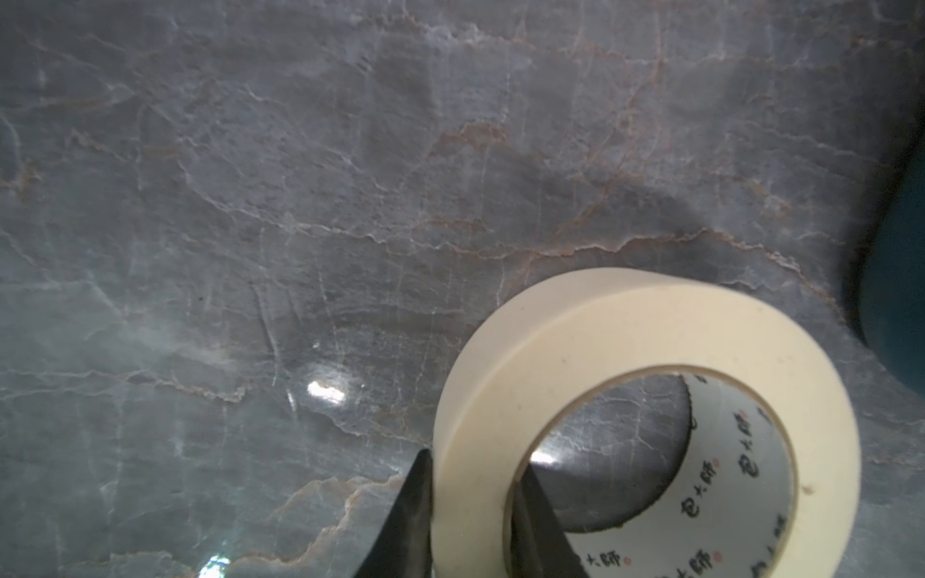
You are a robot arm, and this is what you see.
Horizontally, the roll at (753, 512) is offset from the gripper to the right.
